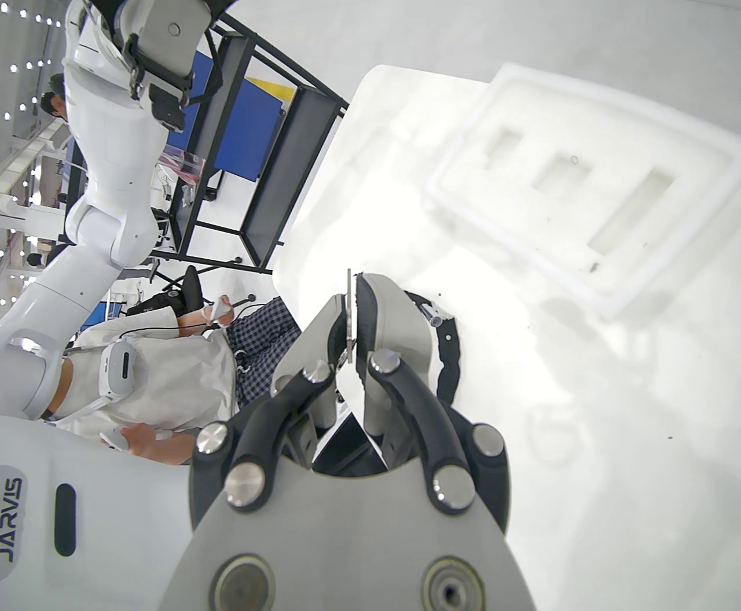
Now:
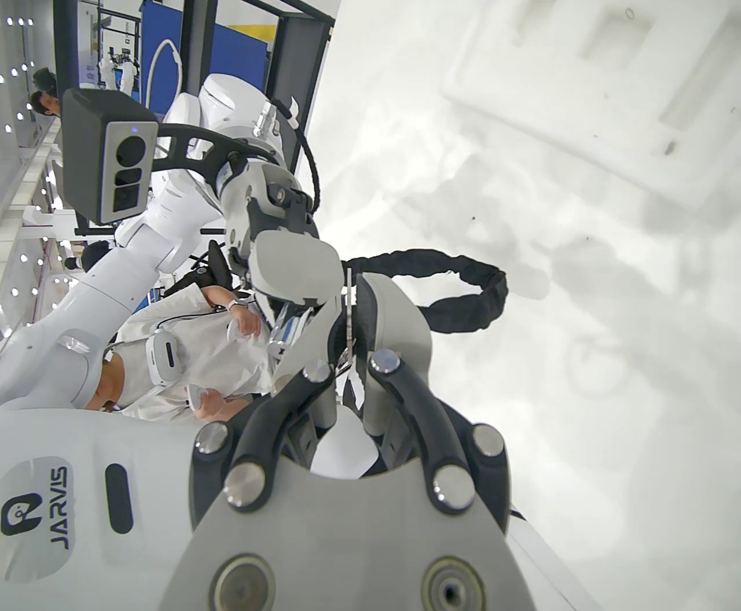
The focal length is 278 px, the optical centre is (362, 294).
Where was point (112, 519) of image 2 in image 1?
[56, 540]
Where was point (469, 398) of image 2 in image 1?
hidden
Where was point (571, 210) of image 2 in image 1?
[517, 302]
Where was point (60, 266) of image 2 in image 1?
[20, 261]
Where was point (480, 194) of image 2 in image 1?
[447, 275]
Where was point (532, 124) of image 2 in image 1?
[491, 230]
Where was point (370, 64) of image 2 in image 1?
[370, 151]
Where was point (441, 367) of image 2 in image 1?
hidden
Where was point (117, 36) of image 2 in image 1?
hidden
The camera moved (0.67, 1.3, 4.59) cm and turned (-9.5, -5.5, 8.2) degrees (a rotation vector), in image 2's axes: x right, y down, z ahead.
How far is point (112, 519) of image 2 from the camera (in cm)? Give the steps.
Same point in image 1: (56, 540)
Lens distortion: too large to triangulate
Depth by eye ≈ 23.7 cm
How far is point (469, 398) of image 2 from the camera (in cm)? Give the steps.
Same point in image 1: hidden, so can't triangulate
Depth by eye ≈ 41.7 cm
